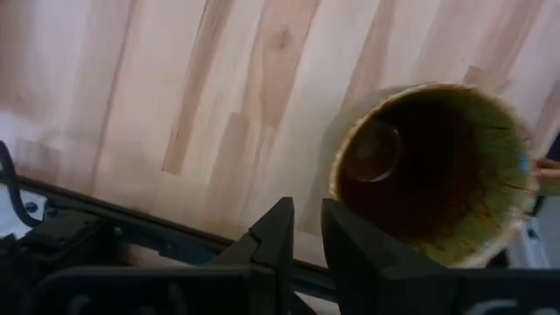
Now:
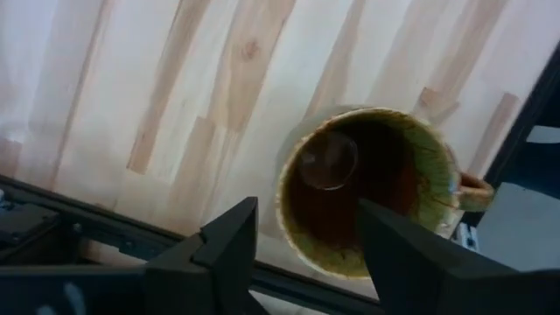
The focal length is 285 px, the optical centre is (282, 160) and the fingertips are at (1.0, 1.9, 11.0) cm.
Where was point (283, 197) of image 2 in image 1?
[336, 189]
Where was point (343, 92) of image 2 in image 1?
[382, 76]
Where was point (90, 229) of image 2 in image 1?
[130, 233]
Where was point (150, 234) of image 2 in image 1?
[189, 236]
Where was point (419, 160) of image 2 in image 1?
[480, 142]
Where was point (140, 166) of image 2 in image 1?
[175, 168]
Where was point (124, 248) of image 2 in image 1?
[164, 252]
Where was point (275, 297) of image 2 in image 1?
[317, 297]
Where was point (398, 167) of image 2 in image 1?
[453, 152]
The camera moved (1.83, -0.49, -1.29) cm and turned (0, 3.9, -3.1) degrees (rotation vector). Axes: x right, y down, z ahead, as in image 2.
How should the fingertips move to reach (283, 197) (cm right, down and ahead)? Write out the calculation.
Same point in image 1: (336, 189)
Lens distortion: small
Without the rotation = (336, 189) rotated by (0, -3.9, 3.1) degrees = (315, 191)
Disparity in x = 315 - 283 = 32 px
Pixels from centre = 315 - 282 = 33 px
Depth = (focal length * move right - pixels from centre * move ahead) / disparity = (285 * 1.83 - 33 * (-1.29)) / 32 = (521.55 - (-42.57)) / 32 = 564.12 / 32 = 17.6 cm
Right of the camera = (x - centre x) * depth / focal length = (283 - 282) * 17.6 / 285 = 0.1 cm
Down from the camera = (y - centre y) * depth / focal length = (197 - 160) * 17.6 / 285 = 2.3 cm
From the fingertips = (right, down, depth) - fingertips = (0.1, 2.3, 17.6) - (1.0, 1.9, 11.0) = (-0.9, 0.4, 6.6) cm
Would the fingertips close on that exact spot? no
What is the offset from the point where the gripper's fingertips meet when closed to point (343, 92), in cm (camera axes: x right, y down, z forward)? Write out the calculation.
Same point in image 1: (382, 76)
Lens distortion: small
Without the rotation = (382, 76) rotated by (0, -3.9, 3.1) degrees = (365, 83)
Disparity in x = 365 - 343 = 22 px
Pixels from centre = 365 - 282 = 83 px
Depth = (focal length * move right - pixels from centre * move ahead) / disparity = (285 * 1.83 - 83 * (-1.29)) / 22 = (521.55 - (-107.07)) / 22 = 628.62 / 22 = 28.6 cm
Right of the camera = (x - centre x) * depth / focal length = (343 - 282) * 28.6 / 285 = 6.1 cm
Down from the camera = (y - centre y) * depth / focal length = (92 - 160) * 28.6 / 285 = -6.8 cm
From the fingertips = (right, down, depth) - fingertips = (6.1, -6.8, 28.6) - (1.0, 1.9, 11.0) = (5.1, -8.7, 17.6) cm
Would the fingertips close on that exact spot? no
